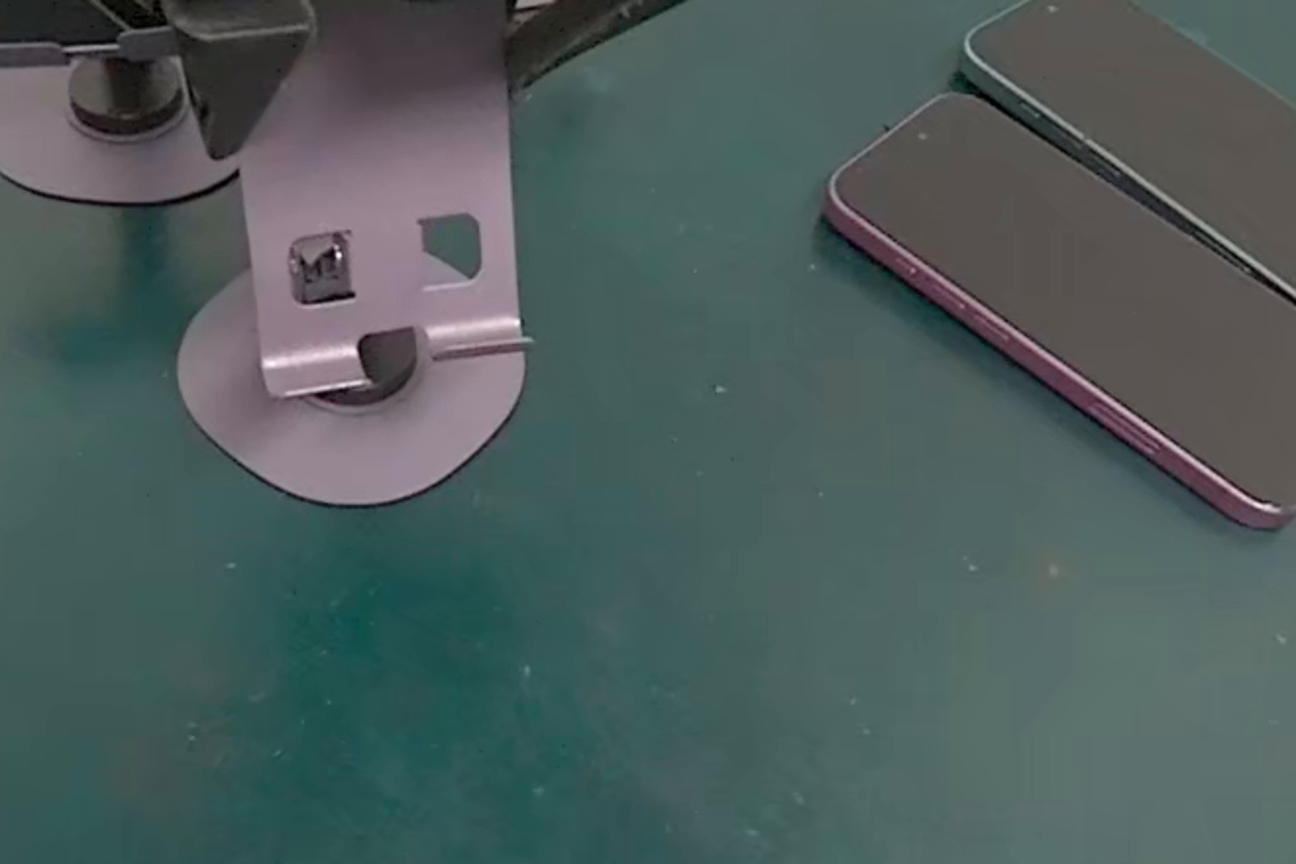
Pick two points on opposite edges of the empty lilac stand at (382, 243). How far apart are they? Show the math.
True size: about 6.1 cm
Edges: (241, 199), (520, 287)
Apparent size = sqrt((520 - 241)^2 + (287 - 199)^2) = 293 px
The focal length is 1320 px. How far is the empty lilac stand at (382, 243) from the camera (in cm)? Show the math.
Distance from the camera = focal length * true size / apparent size = 1320 * 6.1 / 293 = 27.5 cm
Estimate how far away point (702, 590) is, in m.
0.306
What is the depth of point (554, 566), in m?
0.307
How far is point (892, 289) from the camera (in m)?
0.368
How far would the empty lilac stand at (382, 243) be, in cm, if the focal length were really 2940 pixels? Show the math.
Distance from the camera = focal length * true size / apparent size = 2940 * 6.1 / 293 = 61.2 cm
